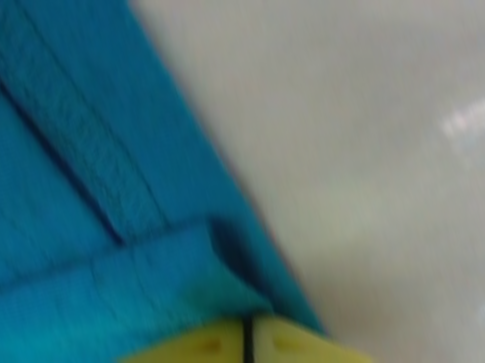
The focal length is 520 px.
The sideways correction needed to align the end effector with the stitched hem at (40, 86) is 30 mm to the left.
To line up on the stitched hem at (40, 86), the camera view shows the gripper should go up.
